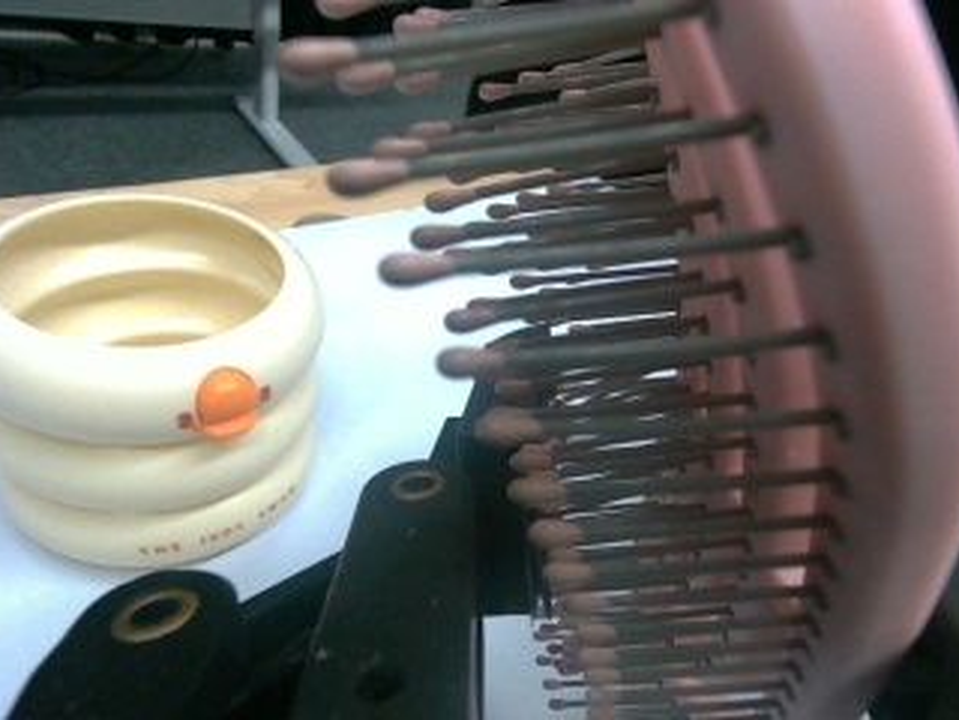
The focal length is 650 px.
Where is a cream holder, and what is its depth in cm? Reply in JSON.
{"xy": [136, 307], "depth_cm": 24.3}
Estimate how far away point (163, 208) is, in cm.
22.4
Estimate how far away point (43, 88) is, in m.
1.543
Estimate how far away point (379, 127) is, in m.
1.931
